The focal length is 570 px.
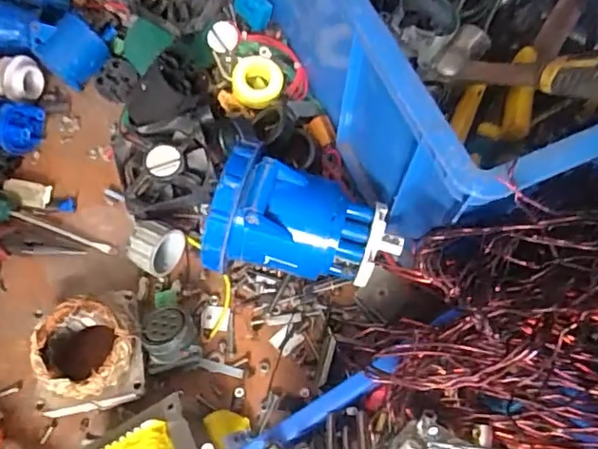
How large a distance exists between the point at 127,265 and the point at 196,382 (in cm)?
11.8

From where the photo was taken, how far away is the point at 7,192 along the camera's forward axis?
51.1cm

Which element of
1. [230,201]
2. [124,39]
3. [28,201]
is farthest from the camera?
[124,39]

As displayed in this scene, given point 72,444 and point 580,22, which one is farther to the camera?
point 580,22

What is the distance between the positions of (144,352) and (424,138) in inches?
10.05

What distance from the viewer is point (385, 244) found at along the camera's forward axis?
0.42 m

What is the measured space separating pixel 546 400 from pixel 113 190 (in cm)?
38.6

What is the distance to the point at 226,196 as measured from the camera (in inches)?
15.72

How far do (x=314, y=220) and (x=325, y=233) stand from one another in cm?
1.3

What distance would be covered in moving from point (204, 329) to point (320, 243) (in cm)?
12.9

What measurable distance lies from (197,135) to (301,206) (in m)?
0.15

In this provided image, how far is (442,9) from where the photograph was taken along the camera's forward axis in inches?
20.35

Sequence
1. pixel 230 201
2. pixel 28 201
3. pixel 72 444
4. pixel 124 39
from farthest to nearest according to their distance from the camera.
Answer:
pixel 124 39
pixel 28 201
pixel 72 444
pixel 230 201

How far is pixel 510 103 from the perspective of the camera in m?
0.45

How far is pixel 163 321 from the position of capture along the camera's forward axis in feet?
1.43

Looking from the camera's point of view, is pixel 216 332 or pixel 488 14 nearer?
pixel 216 332

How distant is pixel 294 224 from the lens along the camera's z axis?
424 mm

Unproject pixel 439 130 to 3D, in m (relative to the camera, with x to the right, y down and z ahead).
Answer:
(0.082, -0.055, 0.335)

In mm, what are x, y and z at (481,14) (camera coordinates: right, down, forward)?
(170, -195, 535)

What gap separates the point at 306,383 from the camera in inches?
18.01

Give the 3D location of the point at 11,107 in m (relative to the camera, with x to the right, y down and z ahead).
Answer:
(-0.250, -0.101, 0.499)

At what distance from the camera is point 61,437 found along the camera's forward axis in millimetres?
443

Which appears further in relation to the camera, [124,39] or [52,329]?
[124,39]
